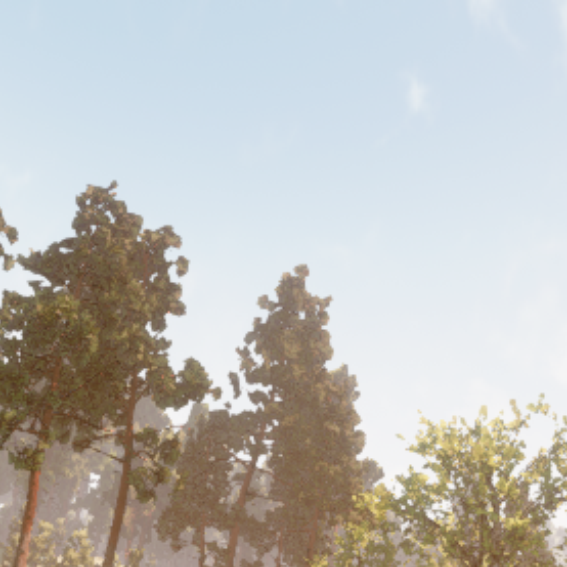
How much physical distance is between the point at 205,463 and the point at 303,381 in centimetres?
1270

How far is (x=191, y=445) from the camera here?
64.8 meters

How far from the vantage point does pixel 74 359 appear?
1807 inches

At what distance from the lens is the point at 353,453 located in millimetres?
64275

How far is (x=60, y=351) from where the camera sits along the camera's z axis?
1725 inches

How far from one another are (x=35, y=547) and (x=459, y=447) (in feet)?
172

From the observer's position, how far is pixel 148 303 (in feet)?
162

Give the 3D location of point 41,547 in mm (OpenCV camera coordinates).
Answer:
(-29491, 32220, 74268)

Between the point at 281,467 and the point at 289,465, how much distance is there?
2.44 m

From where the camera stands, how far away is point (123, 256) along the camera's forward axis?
162 feet

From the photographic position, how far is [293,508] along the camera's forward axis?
6396 cm

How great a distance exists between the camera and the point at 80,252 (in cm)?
4808

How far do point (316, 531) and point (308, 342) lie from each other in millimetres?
19154

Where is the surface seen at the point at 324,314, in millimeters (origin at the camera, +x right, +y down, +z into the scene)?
(3967, 3726, 72814)

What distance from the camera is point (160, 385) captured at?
49098mm

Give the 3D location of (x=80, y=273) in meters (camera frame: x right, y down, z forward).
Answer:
(-15.70, -0.61, 48.58)

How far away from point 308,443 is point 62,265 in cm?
2851
